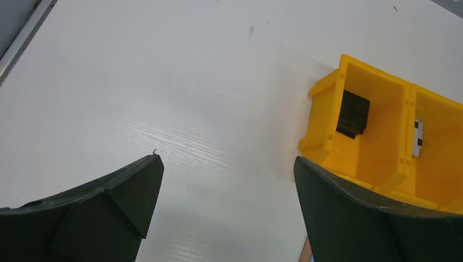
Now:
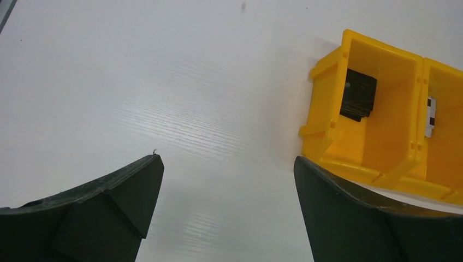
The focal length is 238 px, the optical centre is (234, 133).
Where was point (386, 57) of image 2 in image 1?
[378, 80]
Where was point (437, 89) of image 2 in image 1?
[423, 112]
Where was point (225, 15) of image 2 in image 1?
[235, 36]
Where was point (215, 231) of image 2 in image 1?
[216, 235]
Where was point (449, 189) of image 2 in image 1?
[436, 205]
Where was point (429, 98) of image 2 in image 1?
[416, 121]
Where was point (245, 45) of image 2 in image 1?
[252, 63]
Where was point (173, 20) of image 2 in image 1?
[188, 37]
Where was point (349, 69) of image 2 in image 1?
[345, 90]
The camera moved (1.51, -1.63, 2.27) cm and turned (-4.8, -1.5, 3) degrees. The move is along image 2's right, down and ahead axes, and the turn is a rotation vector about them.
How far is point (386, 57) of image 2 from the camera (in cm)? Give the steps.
In image 1: (378, 80)
Lens distortion: small
With the camera's turn undone = (378, 80) rotated by (4.8, 1.5, -3) degrees = (387, 50)
Shift in y = 50 - 57 = -7 px, too small to triangulate
Estimated depth: about 30.8 cm
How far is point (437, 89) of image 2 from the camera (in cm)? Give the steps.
In image 1: (423, 112)
Lens distortion: small
With the camera's turn undone = (423, 112) rotated by (4.8, 1.5, -3) degrees = (434, 81)
Shift in y = 81 - 89 = -8 px, too small to triangulate
Estimated depth: about 35.9 cm
